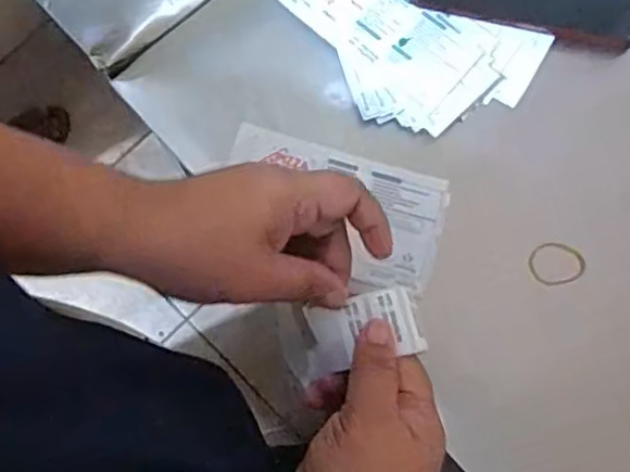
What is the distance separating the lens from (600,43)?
0.486 metres

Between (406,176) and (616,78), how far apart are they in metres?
0.171

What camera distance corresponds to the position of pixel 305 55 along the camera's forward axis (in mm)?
480

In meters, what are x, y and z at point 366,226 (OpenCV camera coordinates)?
(0.027, -0.005, 0.351)

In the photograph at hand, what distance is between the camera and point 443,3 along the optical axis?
0.487m

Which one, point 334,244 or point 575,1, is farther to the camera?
point 575,1

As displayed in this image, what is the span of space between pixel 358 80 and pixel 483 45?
0.307ft

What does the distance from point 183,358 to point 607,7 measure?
0.385 m

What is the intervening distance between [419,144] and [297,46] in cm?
11.2

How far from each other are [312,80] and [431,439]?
0.264 m

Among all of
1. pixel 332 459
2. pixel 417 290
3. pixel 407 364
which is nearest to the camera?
pixel 332 459

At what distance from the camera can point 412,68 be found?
0.479 m

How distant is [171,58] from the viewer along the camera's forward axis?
492mm

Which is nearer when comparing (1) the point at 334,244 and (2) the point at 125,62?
(1) the point at 334,244

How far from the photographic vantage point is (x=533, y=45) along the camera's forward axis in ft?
1.579

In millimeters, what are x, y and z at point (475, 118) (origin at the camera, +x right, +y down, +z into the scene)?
(114, -83, 480)

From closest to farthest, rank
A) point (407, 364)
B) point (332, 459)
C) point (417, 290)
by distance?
1. point (332, 459)
2. point (407, 364)
3. point (417, 290)

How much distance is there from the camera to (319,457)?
31.1 cm

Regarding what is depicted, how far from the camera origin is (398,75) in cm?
47.7

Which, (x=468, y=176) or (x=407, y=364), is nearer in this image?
(x=407, y=364)

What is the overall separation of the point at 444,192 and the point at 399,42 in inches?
4.43

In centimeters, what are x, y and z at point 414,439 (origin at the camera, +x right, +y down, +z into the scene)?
(4.6, 9.5, 31.7)

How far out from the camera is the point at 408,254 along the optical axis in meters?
0.460
